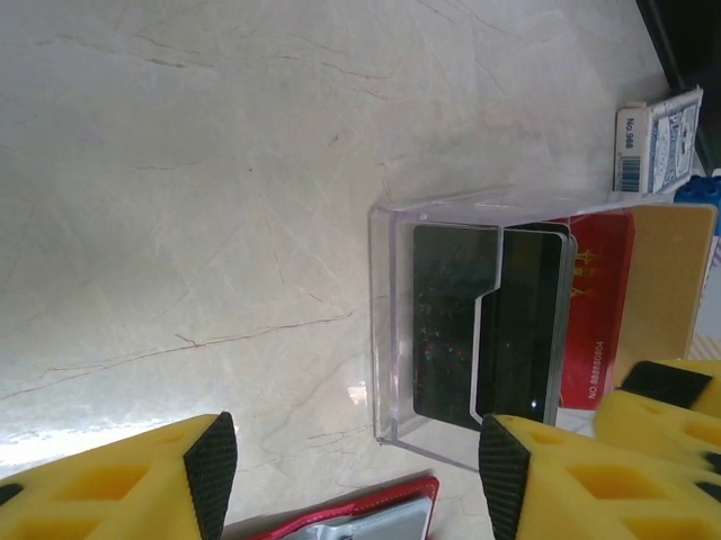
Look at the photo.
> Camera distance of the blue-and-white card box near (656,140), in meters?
0.277
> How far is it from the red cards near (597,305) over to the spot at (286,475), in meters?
0.140
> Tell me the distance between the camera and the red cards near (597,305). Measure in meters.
0.176
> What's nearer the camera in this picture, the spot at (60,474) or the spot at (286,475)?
spot at (60,474)
